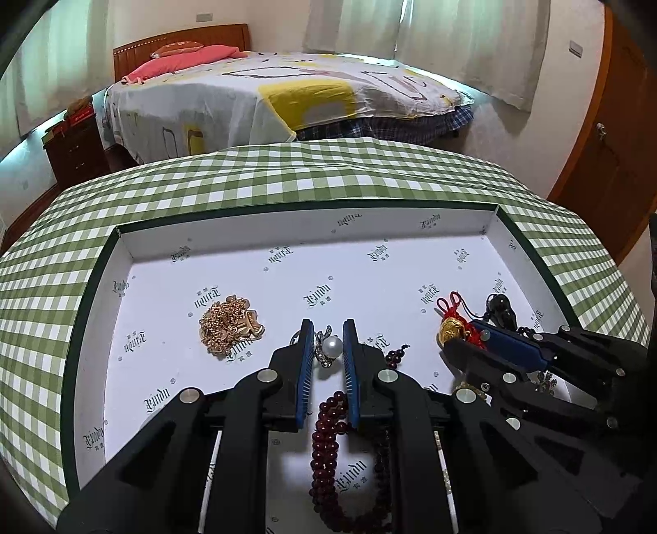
What's the depth to point (x=320, y=306)? (in millimetres) No need to be exact. Tell me briefly.
Answer: Point (x=320, y=306) sits 154 mm from the camera.
What's the depth to point (x=228, y=81)? (in millimetres) No need to be exact. Tell me briefly.
Answer: Point (x=228, y=81) sits 360 mm from the camera.
What's the depth to point (x=274, y=226)? (in millimetres) No need to be exact. Tell me briefly.
Answer: Point (x=274, y=226) sits 172 mm from the camera.
What's the depth to point (x=253, y=254)? (in millimetres) No need to be exact. Tell me briefly.
Answer: Point (x=253, y=254) sits 175 mm from the camera.
What's the depth to point (x=389, y=272)? (in millimetres) No need to be exact. Tell me briefly.
Answer: Point (x=389, y=272) sits 176 mm from the camera.
What's the depth to point (x=338, y=76)? (in millimetres) No need to be exact. Tell me briefly.
Answer: Point (x=338, y=76) sits 485 mm from the camera.
Judging from the image, how far is point (x=224, y=193) from point (x=253, y=254)? (in millimetres) No need to be exact. Tell me briefly.
Answer: The segment joining point (x=224, y=193) and point (x=253, y=254) has a length of 91 mm.
